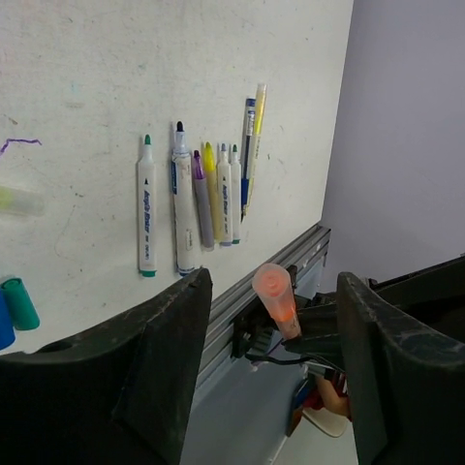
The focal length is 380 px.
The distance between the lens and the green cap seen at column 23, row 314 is 0.210 m.
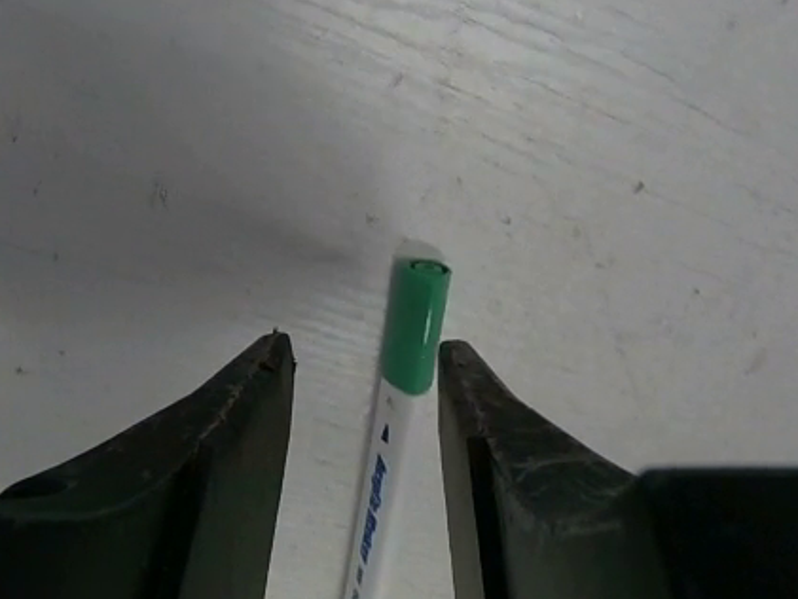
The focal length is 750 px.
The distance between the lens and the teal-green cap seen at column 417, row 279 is 0.172 m.
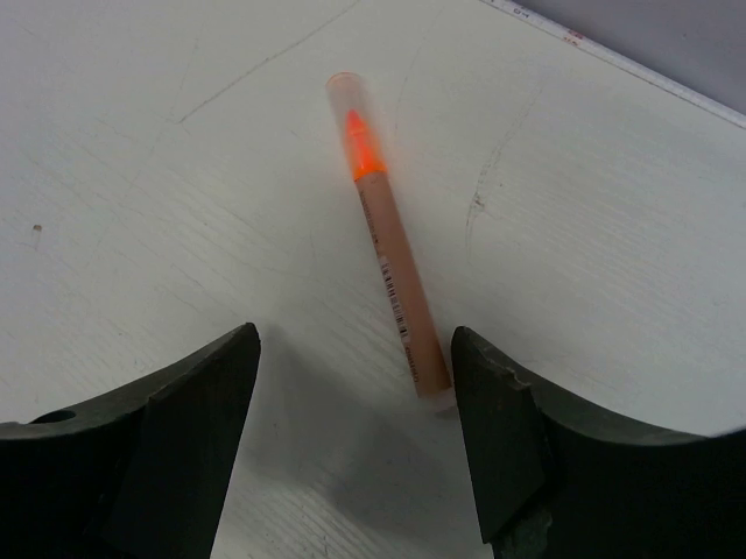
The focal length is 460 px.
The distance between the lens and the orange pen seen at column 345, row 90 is 0.170 m.
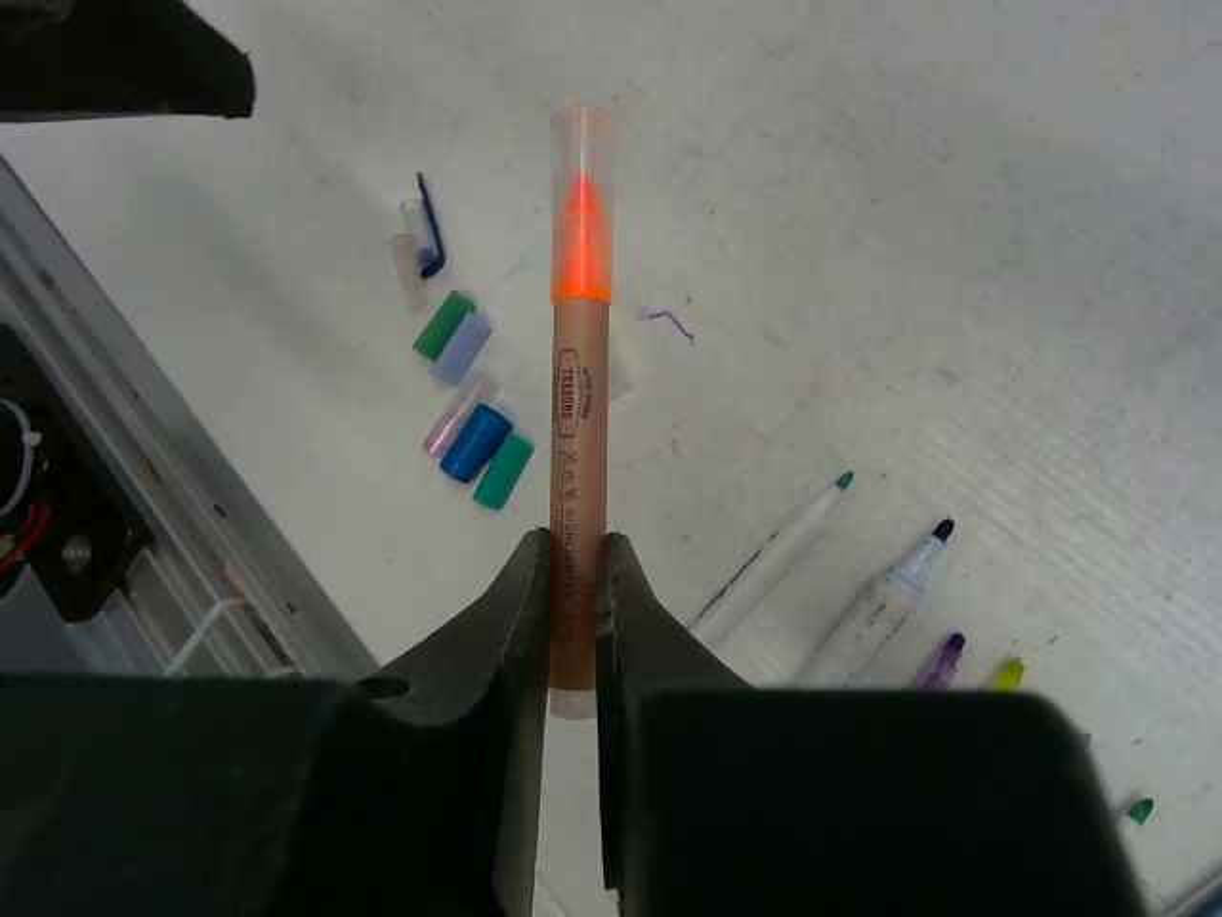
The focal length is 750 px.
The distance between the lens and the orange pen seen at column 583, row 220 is 0.145 m.
